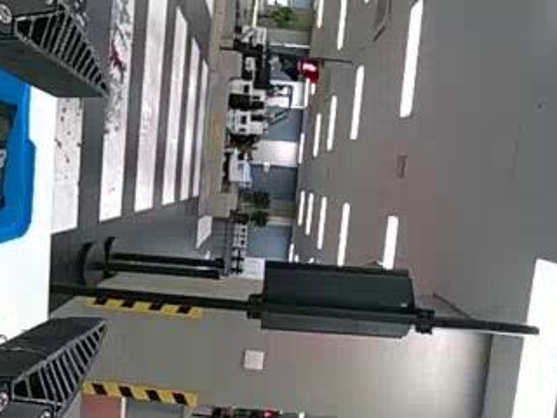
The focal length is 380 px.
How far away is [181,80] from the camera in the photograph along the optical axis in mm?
4454

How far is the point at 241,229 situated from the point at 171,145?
22.179 feet

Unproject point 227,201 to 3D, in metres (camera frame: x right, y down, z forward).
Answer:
(-0.928, -0.140, 6.688)

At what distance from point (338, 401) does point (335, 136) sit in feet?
20.131

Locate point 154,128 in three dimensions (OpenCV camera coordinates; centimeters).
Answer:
(-118.9, -77.3, 350.2)

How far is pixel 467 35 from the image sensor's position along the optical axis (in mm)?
3080

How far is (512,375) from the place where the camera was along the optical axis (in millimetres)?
2249

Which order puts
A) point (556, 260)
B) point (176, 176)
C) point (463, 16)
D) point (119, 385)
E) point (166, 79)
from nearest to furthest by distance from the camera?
point (556, 260), point (119, 385), point (463, 16), point (166, 79), point (176, 176)

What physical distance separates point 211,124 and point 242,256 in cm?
512.0

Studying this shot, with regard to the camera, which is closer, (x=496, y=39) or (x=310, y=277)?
(x=310, y=277)

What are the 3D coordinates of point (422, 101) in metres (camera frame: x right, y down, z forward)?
(1.404, -1.057, 3.819)

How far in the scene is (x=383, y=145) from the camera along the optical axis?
4830mm

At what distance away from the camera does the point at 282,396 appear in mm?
2424

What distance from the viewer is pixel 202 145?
6113mm

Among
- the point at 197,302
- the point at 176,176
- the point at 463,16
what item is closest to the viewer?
the point at 197,302

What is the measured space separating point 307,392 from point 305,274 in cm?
110.4

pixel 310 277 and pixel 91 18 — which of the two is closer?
pixel 310 277

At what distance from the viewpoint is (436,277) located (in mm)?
3239

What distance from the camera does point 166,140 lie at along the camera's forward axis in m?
3.943

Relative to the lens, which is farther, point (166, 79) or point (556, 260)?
point (166, 79)

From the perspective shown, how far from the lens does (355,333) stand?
1.793 metres

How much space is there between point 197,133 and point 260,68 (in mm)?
3776

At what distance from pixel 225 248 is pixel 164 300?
7.869 m
